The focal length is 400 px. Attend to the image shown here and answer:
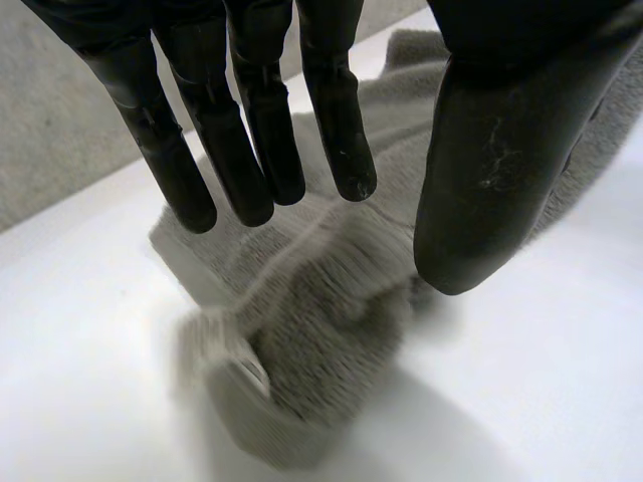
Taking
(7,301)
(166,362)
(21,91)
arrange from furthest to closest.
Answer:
(21,91)
(7,301)
(166,362)

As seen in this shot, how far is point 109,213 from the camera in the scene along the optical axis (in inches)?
20.12

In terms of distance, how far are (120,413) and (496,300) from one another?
0.282m

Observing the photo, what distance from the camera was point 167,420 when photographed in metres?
0.269

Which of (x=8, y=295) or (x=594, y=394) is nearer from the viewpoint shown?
(x=594, y=394)

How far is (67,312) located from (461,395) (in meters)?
0.360

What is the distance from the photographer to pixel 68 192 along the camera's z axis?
586 mm

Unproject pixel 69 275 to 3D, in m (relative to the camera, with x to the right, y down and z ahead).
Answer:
(-0.275, 0.034, 0.426)

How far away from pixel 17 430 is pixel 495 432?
323mm

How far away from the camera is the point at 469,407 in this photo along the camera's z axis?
0.761ft

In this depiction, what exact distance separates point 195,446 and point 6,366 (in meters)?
0.207

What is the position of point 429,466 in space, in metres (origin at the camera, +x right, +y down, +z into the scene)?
(0.058, 0.121, 0.213)

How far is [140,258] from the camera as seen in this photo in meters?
0.417

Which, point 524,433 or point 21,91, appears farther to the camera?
point 21,91

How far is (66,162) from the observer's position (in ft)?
1.884

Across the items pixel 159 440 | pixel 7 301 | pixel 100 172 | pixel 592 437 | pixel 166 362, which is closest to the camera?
pixel 592 437

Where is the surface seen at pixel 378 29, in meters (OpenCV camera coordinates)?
(0.116, -0.450, 0.819)

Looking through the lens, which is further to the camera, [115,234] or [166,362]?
[115,234]

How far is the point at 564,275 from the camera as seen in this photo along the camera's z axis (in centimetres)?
28.7

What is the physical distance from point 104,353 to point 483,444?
0.293 metres

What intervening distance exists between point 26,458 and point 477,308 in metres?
0.324

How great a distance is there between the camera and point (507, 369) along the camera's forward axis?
24.5 centimetres

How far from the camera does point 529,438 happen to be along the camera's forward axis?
21.5 centimetres
